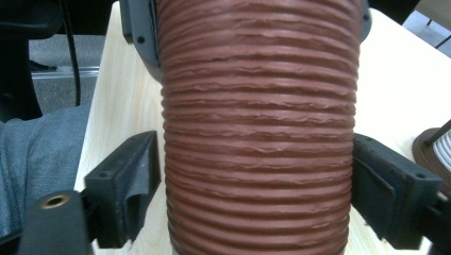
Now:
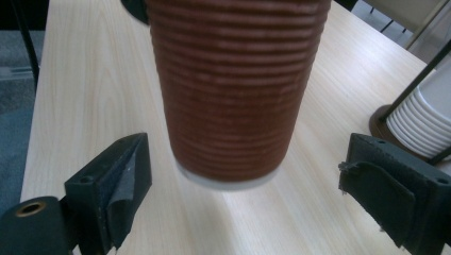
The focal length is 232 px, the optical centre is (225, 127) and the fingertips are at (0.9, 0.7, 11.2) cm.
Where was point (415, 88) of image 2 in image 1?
out of view
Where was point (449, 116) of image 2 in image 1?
out of view
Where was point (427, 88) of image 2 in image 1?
out of view
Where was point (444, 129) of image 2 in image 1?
out of view
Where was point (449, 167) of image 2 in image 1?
out of view
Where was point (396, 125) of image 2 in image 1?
[444, 151]
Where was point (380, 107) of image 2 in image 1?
[427, 130]
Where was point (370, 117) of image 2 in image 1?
[414, 139]
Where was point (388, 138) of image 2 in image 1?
[433, 164]
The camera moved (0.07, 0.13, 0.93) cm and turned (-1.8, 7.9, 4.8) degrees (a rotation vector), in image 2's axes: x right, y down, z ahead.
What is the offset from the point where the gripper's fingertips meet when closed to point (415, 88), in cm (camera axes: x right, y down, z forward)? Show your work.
Match in image 1: out of view, so can't triangulate
Estimated depth ≈ 23.4 cm
Right of the camera ≈ 19.4 cm
Down from the camera ≈ -4.0 cm
From the fingertips = (right, down, depth) − fingertips = (19.4, -4.0, 23.4) − (0.9, 0.7, 11.2) = (18.5, -4.7, 12.2) cm
Between the fingers? no
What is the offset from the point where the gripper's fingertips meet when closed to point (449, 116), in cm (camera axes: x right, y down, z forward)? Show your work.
Match in image 1: out of view, so can't triangulate
Estimated depth ≈ 21.1 cm
Right of the camera ≈ 20.6 cm
Down from the camera ≈ -1.0 cm
From the fingertips = (right, down, depth) − fingertips = (20.6, -1.0, 21.1) − (0.9, 0.7, 11.2) = (19.7, -1.7, 9.9) cm
Between the fingers? no
